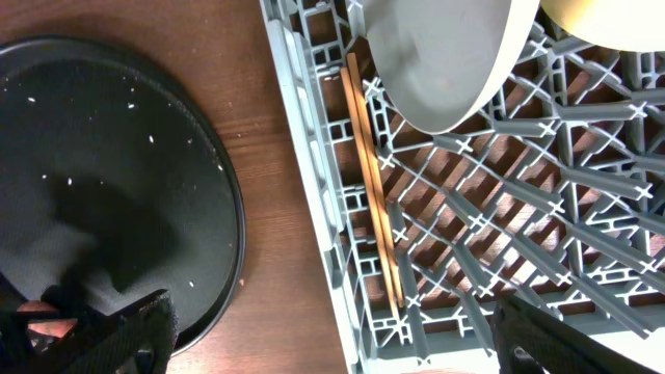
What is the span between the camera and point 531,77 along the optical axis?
0.943 ft

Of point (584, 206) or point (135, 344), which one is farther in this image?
point (584, 206)

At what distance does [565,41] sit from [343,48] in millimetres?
181

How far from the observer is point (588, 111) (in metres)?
0.26

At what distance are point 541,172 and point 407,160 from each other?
12.3cm

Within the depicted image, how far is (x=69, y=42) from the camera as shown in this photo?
0.32 m

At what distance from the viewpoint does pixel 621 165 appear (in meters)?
0.29

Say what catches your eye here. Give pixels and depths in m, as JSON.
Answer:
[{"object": "grey plate", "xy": [442, 62], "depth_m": 0.210}, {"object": "round black tray", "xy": [114, 156], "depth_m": 0.357}, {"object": "yellow bowl", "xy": [613, 21], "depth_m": 0.201}, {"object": "rack", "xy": [321, 191], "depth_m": 0.244}]

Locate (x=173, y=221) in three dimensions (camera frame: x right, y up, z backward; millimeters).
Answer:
(-169, -39, -364)

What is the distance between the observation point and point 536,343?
0.243 ft

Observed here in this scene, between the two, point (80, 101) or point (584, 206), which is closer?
point (584, 206)

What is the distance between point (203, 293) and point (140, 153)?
16.7 cm

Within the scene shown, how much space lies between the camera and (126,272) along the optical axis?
0.39 m

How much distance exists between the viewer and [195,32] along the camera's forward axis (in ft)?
1.07

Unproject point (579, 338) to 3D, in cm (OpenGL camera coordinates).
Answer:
(5.0, -3.1, -6.7)

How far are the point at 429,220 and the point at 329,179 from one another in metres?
0.11

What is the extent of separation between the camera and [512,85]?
0.953ft

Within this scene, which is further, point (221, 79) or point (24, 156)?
point (24, 156)
